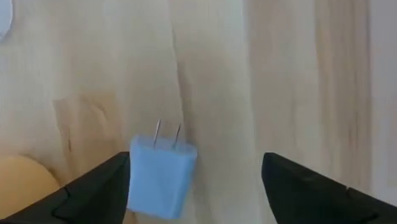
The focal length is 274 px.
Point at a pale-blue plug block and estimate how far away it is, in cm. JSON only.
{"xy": [162, 177], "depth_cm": 16.9}
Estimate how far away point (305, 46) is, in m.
0.173
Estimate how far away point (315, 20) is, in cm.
17.0
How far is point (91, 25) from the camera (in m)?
0.175
